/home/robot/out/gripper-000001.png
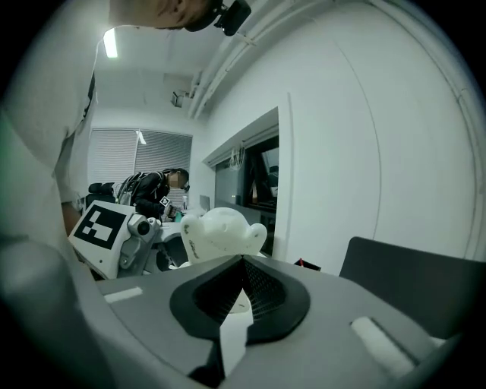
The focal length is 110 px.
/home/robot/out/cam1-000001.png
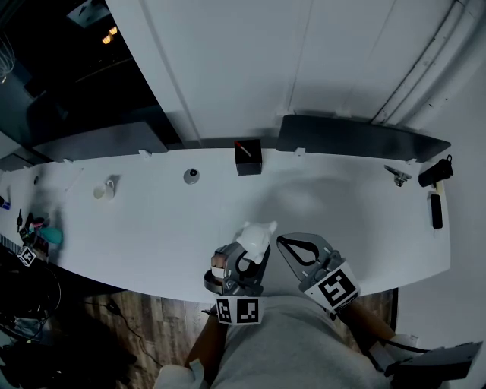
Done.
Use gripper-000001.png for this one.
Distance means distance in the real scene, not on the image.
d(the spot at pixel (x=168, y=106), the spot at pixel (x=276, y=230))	281.8 cm
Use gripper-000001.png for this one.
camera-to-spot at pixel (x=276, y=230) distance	74.6 cm
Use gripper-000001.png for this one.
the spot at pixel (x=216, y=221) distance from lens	10.7 cm
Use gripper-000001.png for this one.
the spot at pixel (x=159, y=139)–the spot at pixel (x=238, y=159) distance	167.7 cm
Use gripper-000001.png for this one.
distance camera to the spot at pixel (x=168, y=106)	171.5 cm
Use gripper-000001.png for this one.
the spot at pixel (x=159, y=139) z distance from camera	178.4 cm
